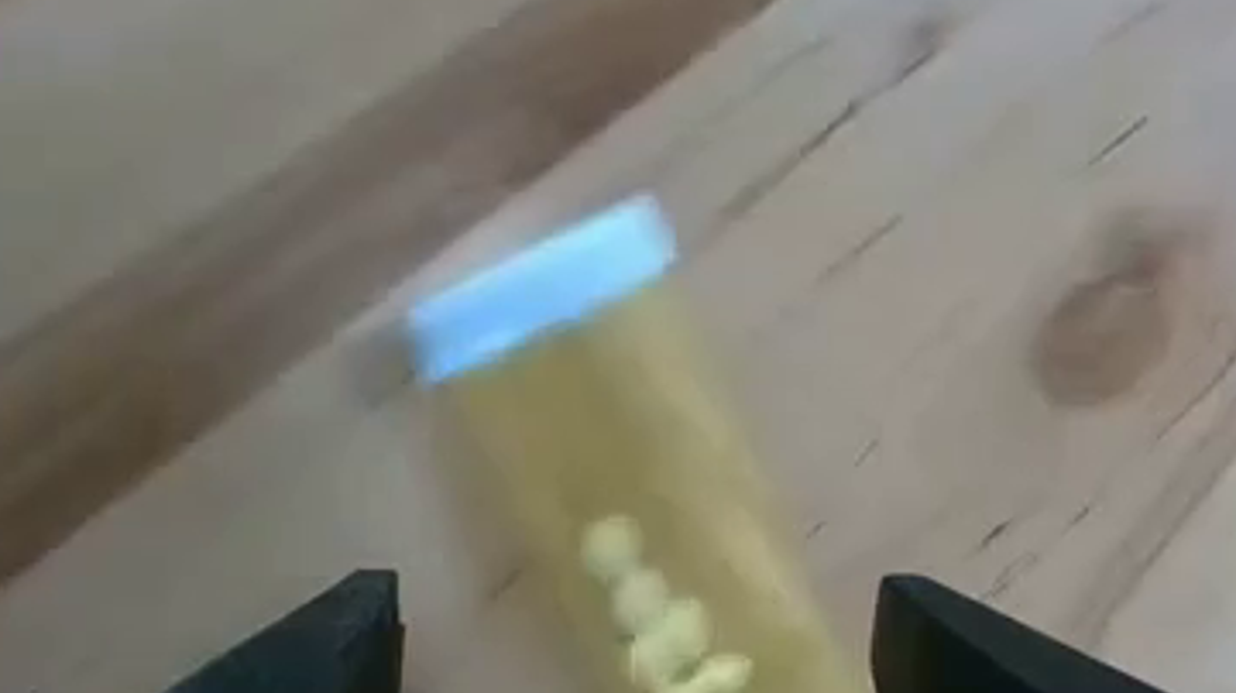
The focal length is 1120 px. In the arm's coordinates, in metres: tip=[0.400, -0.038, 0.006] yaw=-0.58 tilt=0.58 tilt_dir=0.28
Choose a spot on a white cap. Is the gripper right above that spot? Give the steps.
White cap: at (547, 286)
Spot straight below the gripper: (587, 615)
Gap right in the picture ≈ -0.006 m
Gap up in the picture ≈ 0.037 m
Picture right, in the arm's axes = (cos(yaw), sin(yaw)) = (cos(-0.58), sin(-0.58)) = (0.836, -0.548)
Picture up, in the arm's axes = (-sin(yaw), cos(yaw)) = (0.548, 0.836)
Move = gap right · picture right + gap up · picture up = -0.006 · (0.836, -0.548) + 0.037 · (0.548, 0.836) = (0.015, 0.034) m
Goal = tip + move = (0.400, -0.038) + (0.015, 0.034) = (0.415, -0.004) m
Length of the move = √(0.015² + 0.034²) = 0.037 m
Lined up (within 0.02 m)? 0.037 ≥ 0.02, so no
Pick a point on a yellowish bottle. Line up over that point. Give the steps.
Yellowish bottle: at (557, 351)
Spot straight below the gripper: (587, 615)
Gap right in the picture ≈ -0.004 m
Gap up in the picture ≈ 0.030 m
Picture right, in the arm's axes = (cos(yaw), sin(yaw)) = (cos(-0.58), sin(-0.58)) = (0.836, -0.548)
Picture up, in the arm's axes = (-sin(yaw), cos(yaw)) = (0.548, 0.836)
Move = gap right · picture right + gap up · picture up = -0.004 · (0.836, -0.548) + 0.030 · (0.548, 0.836) = (0.013, 0.027) m
Goal = tip + move = (0.400, -0.038) + (0.013, 0.027) = (0.413, -0.011) m
Length of the move = √(0.013² + 0.027²) = 0.030 m
Lined up before the move (within 0.02 m)? 0.030 ≥ 0.02, so no
